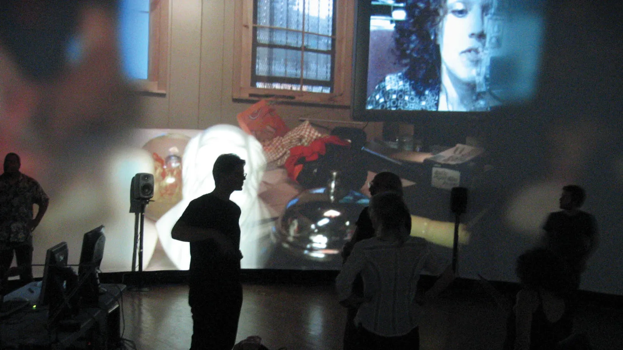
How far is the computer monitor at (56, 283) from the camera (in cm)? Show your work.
Edge pixels: (54, 245), (57, 325)
True size ≈ 37.8 cm
Size in the image = √((57 − 54)² + (325 − 245)²) = 80 px
Focal length ≈ 580 px
Distance from the camera = focal length × true size / size in the image = 580 × 37.8 / 80 = 274.1 cm
